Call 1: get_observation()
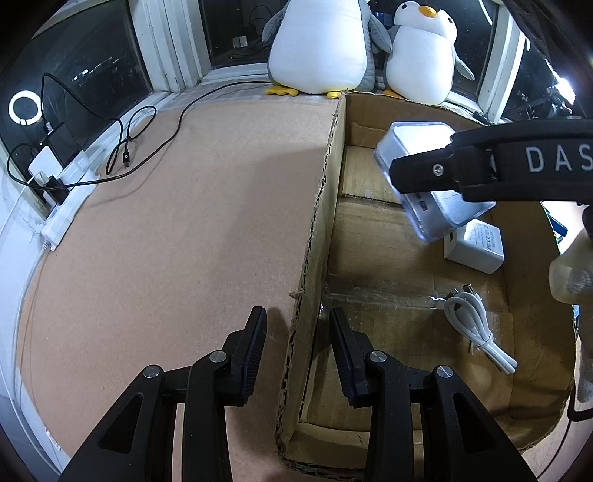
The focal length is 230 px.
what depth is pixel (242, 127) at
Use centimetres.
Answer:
Close to 25.3 cm.
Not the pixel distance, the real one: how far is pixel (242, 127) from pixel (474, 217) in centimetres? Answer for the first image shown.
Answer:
Roughly 26.9 cm.
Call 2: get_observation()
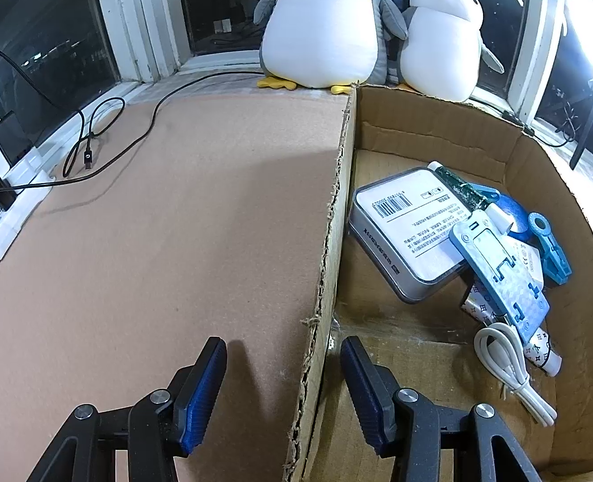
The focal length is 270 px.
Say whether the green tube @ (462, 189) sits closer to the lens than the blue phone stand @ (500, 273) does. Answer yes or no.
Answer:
No.
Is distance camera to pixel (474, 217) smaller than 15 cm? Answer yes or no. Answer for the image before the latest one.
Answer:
Yes.
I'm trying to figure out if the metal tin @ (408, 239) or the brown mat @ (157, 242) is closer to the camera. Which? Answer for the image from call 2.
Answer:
the metal tin
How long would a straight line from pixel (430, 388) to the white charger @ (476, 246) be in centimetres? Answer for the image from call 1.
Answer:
~11.2 cm
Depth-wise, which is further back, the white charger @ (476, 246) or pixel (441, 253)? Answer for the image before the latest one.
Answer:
Farther: pixel (441, 253)
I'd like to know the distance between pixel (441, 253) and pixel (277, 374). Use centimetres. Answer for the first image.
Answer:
14.1 cm
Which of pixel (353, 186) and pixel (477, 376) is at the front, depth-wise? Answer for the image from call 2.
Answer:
The closer one is pixel (477, 376).
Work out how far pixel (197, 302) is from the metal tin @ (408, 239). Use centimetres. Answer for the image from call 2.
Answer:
Straight line: 12.1 cm.
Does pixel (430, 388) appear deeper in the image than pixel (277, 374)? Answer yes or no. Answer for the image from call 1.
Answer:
No.
